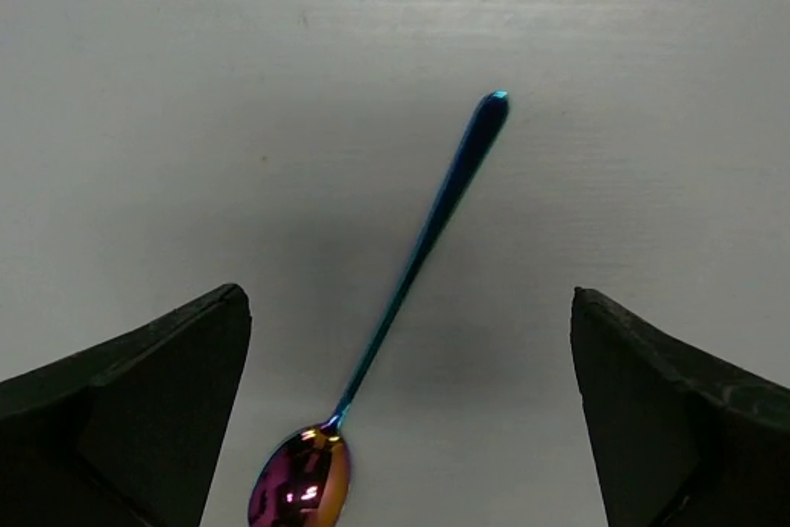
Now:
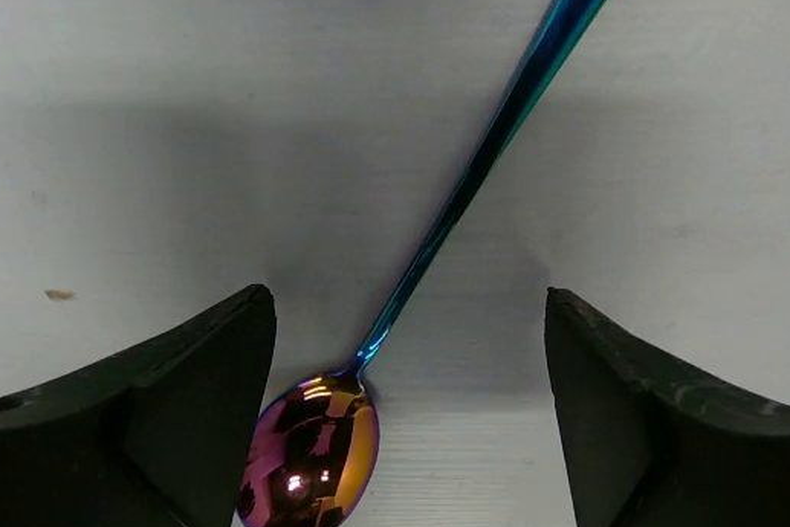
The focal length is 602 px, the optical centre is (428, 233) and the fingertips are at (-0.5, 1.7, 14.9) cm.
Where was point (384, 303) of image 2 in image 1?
[353, 368]
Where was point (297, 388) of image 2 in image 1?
[293, 437]
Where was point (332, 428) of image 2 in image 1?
[316, 456]
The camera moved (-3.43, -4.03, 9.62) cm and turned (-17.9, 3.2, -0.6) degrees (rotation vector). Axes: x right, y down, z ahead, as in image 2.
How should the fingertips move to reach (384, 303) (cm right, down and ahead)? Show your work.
Same point in image 1: (353, 368)
Lens distortion: small
Corrected for the turn = (353, 368) rotated by (17.9, -3.2, 0.6) degrees = (320, 177)
Parallax in y = 177 − 303 = -126 px
Pixels from centre = 177 − 233 = -56 px
Depth = (focal length × move down − pixels from centre × move ahead) / parallax = (602 × (-4.03) − (-56) × 9.62) / (-126) = (-2426.06 − (-538.72)) / (-126) = -1887.34 / (-126) = 15.0 cm
Right of the camera = (x − centre x) × depth / focal length = (384 − 428) × 15.0 / 602 = -1.1 cm
Down from the camera = (y − centre y) × depth / focal length = (303 − 233) × 15.0 / 602 = 1.7 cm
Offset = (right, down, depth) − fingertips = (-1.1, 1.7, 15.0) − (-0.5, 1.7, 14.9) = (-0.6, 0.0, 0.1) cm
Between the fingers? yes
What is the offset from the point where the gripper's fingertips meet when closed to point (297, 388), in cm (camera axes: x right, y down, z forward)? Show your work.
Same point in image 1: (293, 437)
Lens distortion: small
Corrected for the turn = (293, 437) rotated by (17.9, -3.2, 0.6) degrees = (264, 241)
Parallax in y = 241 − 388 = -147 px
Pixels from centre = 241 − 233 = 8 px
Depth = (focal length × move down − pixels from centre × move ahead) / parallax = (602 × (-4.03) − 8 × 9.62) / (-147) = (-2426.06 − 76.96) / (-147) = -2503.02 / (-147) = 17.0 cm
Right of the camera = (x − centre x) × depth / focal length = (297 − 428) × 17.0 / 602 = -3.7 cm
Down from the camera = (y − centre y) × depth / focal length = (388 − 233) × 17.0 / 602 = 4.4 cm
Offset = (right, down, depth) − fingertips = (-3.7, 4.4, 17.0) − (-0.5, 1.7, 14.9) = (-3.2, 2.7, 2.1) cm
Between the fingers? no
